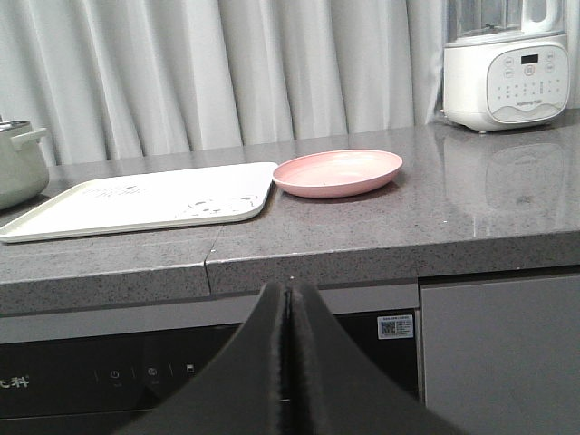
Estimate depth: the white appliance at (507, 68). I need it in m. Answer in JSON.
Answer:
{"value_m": 0.803}
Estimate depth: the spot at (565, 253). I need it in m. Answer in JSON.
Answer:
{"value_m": 0.458}
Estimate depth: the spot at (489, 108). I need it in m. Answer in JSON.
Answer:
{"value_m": 0.832}
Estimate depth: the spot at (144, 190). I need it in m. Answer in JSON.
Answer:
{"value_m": 0.778}
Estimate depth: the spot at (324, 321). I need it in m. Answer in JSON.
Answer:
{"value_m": 0.095}
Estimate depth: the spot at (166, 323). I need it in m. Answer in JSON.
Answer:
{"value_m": 0.527}
